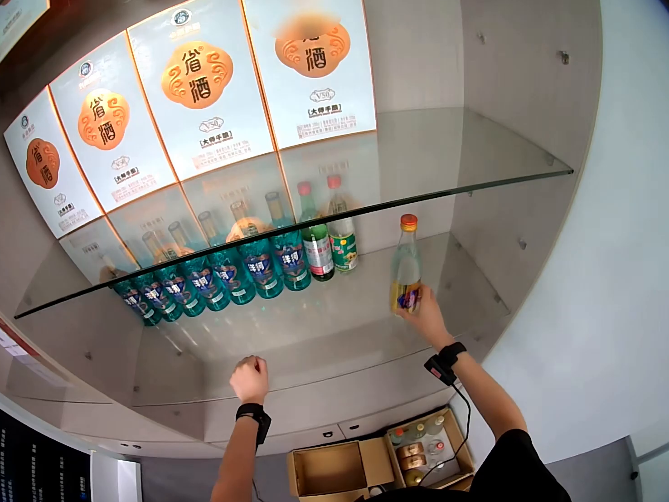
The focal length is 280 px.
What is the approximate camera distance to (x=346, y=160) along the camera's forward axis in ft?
1.525

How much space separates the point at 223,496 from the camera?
247 mm

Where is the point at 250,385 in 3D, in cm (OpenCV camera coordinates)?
(-17.0, 27.1, 50.0)

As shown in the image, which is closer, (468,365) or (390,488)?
(468,365)

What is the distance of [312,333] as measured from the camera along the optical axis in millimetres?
900

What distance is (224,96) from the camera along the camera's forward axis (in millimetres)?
343

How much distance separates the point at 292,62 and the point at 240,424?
59.7 cm

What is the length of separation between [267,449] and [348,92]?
4.824ft

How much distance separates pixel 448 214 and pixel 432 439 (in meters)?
1.086

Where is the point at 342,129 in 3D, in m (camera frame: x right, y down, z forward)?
(0.015, -0.199, 0.425)

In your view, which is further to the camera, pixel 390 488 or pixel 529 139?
pixel 390 488

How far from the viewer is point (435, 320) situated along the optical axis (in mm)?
514

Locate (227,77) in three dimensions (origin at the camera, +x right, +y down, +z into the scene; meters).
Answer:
(-0.151, -0.253, 0.324)

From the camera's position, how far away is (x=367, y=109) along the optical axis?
411 millimetres

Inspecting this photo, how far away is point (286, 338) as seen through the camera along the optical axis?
35.12 inches

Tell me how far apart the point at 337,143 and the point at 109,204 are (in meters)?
0.431

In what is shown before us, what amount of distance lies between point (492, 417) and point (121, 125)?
0.756 metres

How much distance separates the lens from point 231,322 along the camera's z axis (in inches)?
30.51

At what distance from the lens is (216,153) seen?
39.6cm

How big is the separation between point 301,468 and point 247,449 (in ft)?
3.640
